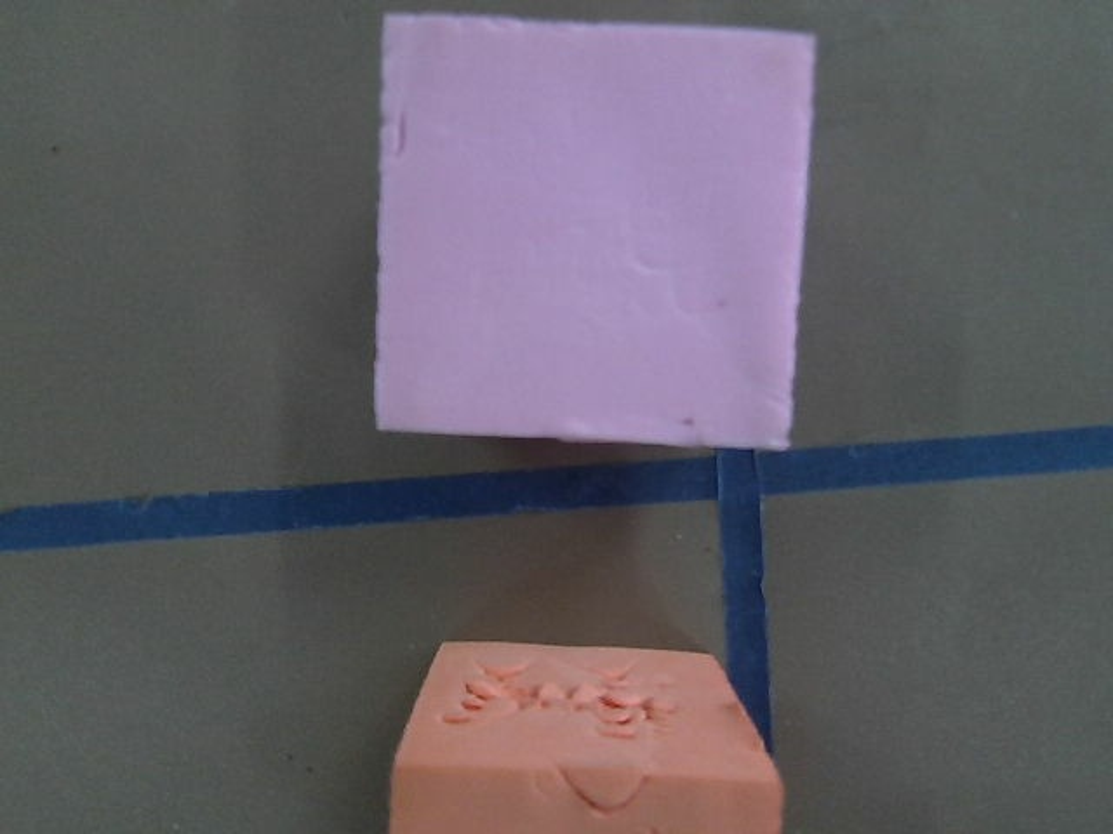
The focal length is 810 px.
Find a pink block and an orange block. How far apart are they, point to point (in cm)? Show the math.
Pink block: pixel (597, 183), depth ≈ 11.6 cm
Orange block: pixel (539, 739), depth ≈ 13.4 cm
Gap in the image plane ≈ 8.8 cm
Depth gap = 13.4 − 11.6 = 1.8 cm
Straight-line distance = √(gap in the image plane² + depth gap²) = √(8.8² + 1.8²) = 9.0 cm
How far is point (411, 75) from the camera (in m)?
0.114
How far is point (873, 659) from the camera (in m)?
0.183
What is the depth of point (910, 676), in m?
0.184
